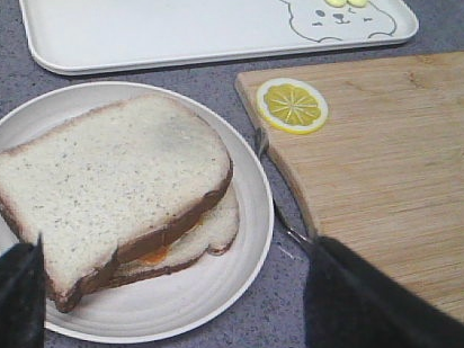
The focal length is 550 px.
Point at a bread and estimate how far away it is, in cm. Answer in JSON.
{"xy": [110, 185], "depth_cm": 32.8}
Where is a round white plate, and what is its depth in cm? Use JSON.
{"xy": [163, 306], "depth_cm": 33.1}
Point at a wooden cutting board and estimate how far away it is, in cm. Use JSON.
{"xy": [413, 174], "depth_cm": 41.5}
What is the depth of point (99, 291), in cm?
33.3
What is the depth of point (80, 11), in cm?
50.6
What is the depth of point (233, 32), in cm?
51.9
